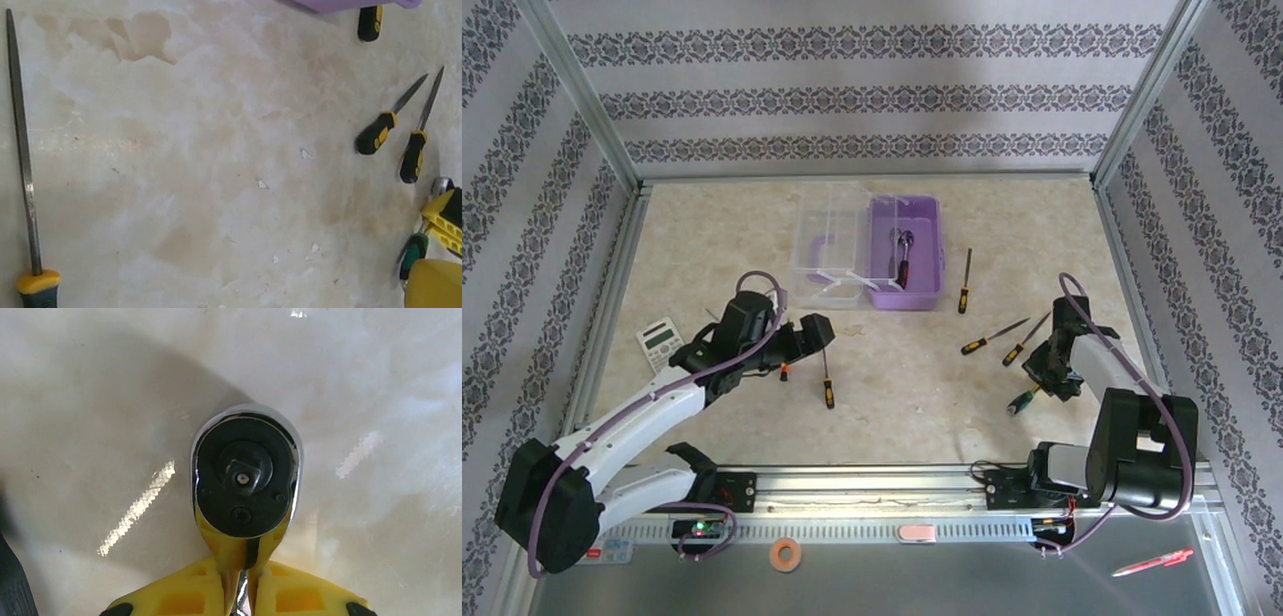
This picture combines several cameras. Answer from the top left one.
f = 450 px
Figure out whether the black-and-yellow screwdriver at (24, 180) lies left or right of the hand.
Left.
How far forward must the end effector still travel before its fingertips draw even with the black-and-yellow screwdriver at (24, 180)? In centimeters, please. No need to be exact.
9 centimetres.
